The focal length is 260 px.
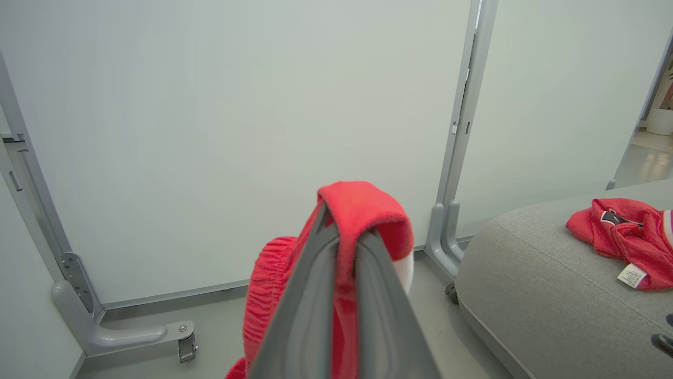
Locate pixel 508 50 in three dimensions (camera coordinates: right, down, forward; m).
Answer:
(0.481, -0.367, 0.704)

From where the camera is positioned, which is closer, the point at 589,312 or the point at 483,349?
the point at 589,312

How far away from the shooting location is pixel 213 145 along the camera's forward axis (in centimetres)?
55.2

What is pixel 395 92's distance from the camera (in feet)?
2.122

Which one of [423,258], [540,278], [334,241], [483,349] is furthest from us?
[423,258]

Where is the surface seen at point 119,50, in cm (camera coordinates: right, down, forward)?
(-38.8, -23.3, 43.8)

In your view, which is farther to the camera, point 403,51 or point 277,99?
point 403,51

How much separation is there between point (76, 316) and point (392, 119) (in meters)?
0.794

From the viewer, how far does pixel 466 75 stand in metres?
0.698

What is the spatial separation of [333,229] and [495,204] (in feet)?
3.379

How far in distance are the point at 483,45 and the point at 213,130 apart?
712mm

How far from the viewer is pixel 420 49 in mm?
627

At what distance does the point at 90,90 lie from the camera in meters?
0.445

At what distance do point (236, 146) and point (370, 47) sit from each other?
376 mm

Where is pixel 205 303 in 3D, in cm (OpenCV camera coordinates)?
(-37.2, 34.7, 71.4)

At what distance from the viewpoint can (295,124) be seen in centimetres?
59.4

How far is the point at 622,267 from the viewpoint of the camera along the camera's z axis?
386mm

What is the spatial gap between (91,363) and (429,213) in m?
0.959

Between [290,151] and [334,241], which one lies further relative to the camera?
[290,151]

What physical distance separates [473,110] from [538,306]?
52.5 centimetres

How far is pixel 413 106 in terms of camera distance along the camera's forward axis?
26.65 inches

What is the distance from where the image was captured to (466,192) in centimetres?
86.1

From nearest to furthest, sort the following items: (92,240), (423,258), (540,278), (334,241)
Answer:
(334,241) → (540,278) → (92,240) → (423,258)
